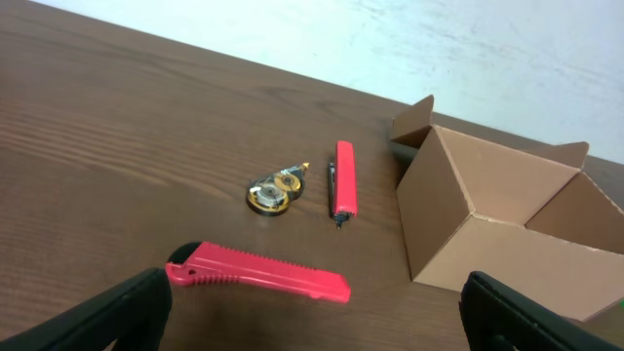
the box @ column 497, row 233 side-to-side offset from the fingertips	147 millimeters right
fingertips to the box along approach axis	136 millimeters
